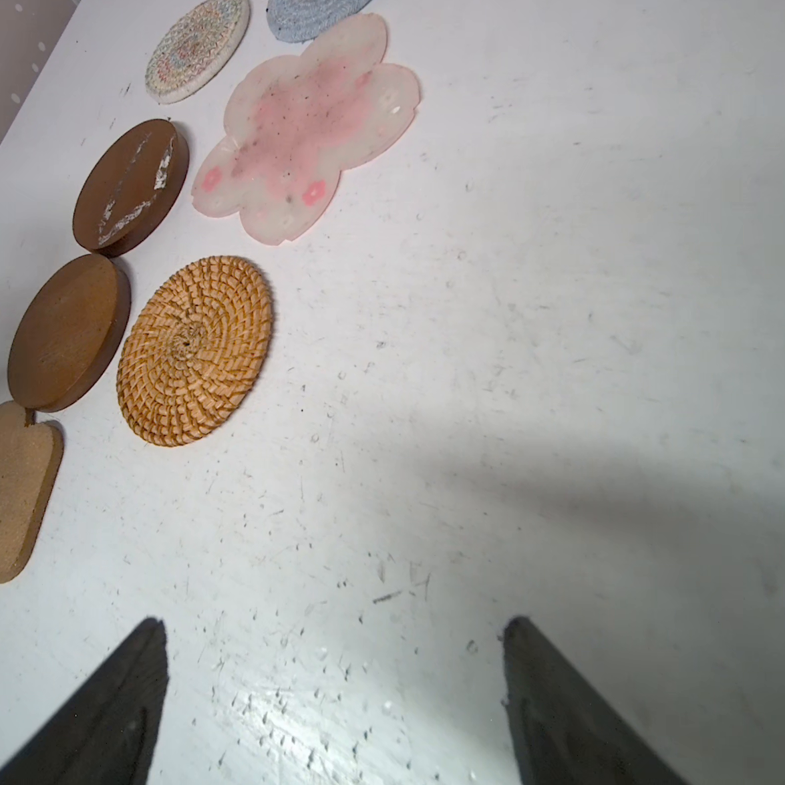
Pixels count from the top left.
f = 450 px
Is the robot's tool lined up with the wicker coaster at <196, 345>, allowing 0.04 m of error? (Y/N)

N

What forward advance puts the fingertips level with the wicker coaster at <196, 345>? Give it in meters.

0.170 m

